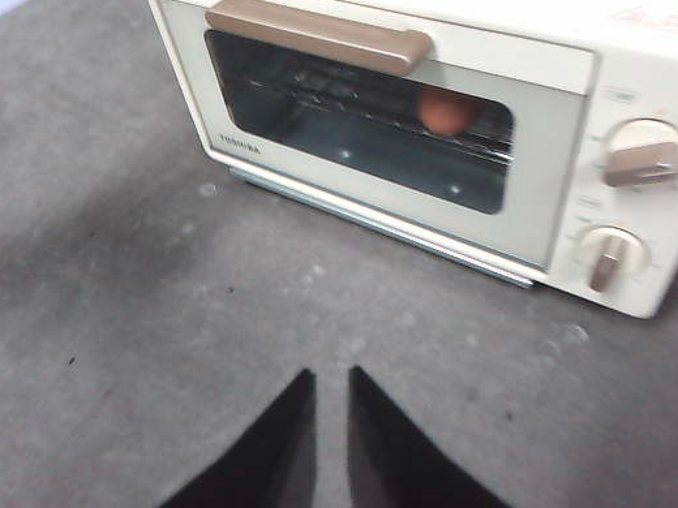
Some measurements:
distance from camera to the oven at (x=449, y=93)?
Depth: 33.9 cm.
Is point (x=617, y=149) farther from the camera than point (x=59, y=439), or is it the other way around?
Probably point (x=59, y=439).
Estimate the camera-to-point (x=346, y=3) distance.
It's about 31.4 cm away.
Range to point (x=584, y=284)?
It's roughly 36.6 cm from the lens.
